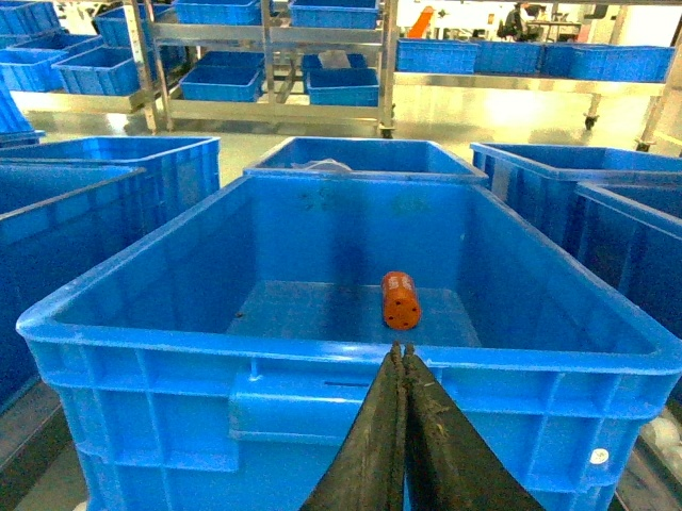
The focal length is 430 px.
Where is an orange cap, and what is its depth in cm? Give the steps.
Location: (401, 308)
Edges: (399, 272), (403, 329)
Apparent span = sqrt((403 - 399)**2 + (329 - 272)**2) = 57 px
Actual span ~ 7.3 cm
Depth = focal length * actual span / apparent span = 430 * 7.3 / 57 = 55.1 cm
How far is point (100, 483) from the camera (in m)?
0.24
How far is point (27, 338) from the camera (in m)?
0.20
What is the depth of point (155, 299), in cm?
32.2
